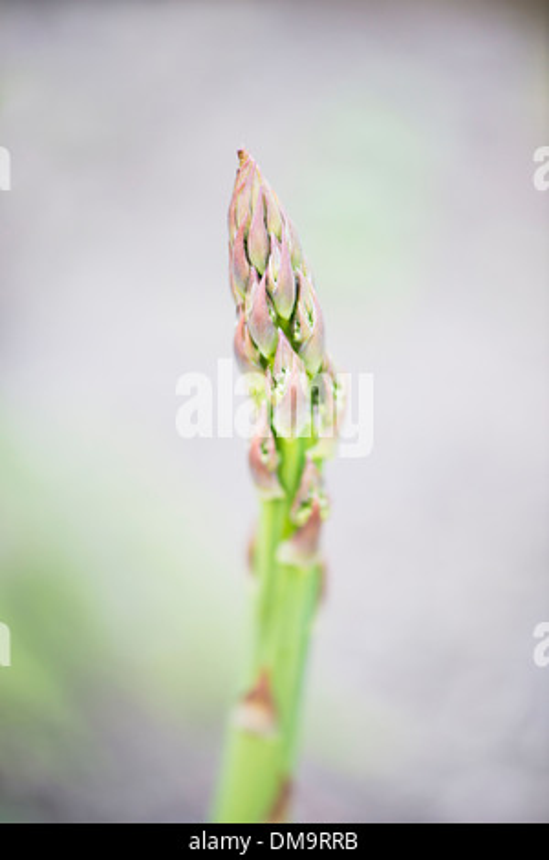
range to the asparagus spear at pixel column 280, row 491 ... 8.1 in
